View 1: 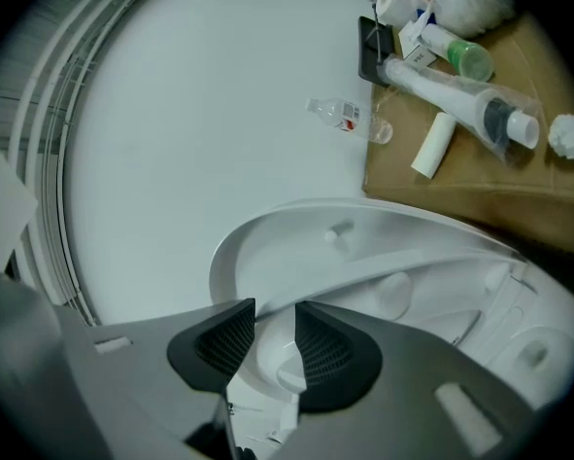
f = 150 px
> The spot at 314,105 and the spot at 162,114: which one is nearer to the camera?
spot at 314,105
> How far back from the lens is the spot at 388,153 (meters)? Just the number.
0.287
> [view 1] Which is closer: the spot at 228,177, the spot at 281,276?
spot at 281,276
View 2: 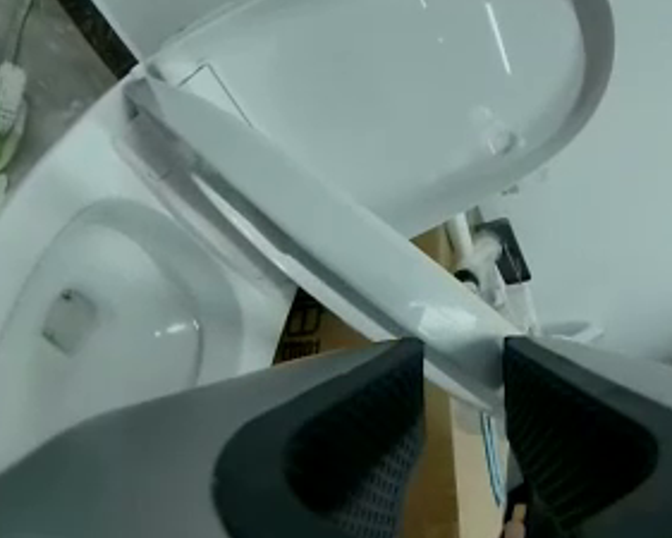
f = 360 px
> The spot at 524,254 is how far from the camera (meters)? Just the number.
1.072
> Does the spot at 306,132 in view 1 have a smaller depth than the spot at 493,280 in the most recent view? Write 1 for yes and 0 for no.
1
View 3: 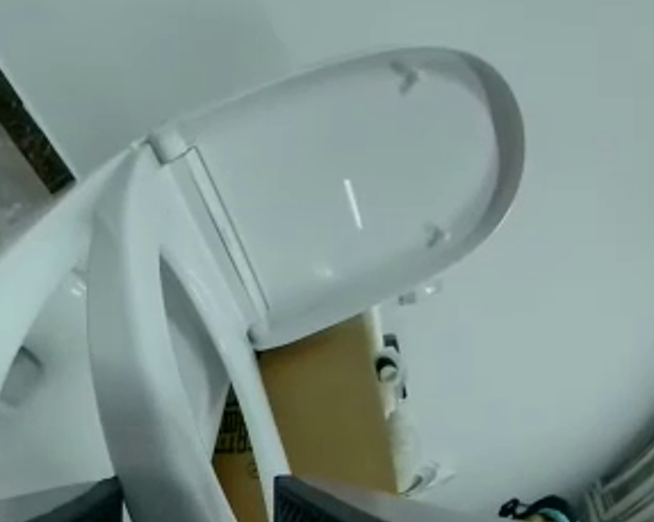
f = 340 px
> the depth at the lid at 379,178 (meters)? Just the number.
0.555
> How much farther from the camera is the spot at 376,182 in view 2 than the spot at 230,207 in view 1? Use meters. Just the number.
0.100
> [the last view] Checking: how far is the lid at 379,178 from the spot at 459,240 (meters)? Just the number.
0.187
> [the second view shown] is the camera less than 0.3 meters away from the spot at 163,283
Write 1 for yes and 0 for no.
0
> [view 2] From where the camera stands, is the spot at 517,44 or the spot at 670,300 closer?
spot at 517,44
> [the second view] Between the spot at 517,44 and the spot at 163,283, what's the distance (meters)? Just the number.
0.590
